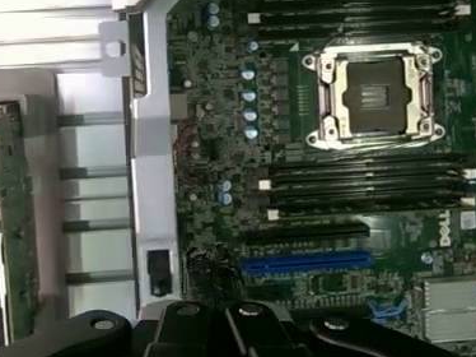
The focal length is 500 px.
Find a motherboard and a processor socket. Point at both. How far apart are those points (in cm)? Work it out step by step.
Motherboard: pixel (369, 128), depth: about 36.0 cm
Processor socket: pixel (374, 94), depth: about 36.0 cm
Offset across the image: about 2.4 cm
Depth offset = 36.0 - 36.0 = 0.0 cm
Straight-line distance = sqrt(offset across the image^2 + depth offset^2) = sqrt(2.4^2 + 0.0^2) = 2.4 cm
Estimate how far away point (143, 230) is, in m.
0.21
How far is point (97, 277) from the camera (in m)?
0.38
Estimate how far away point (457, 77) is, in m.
0.36
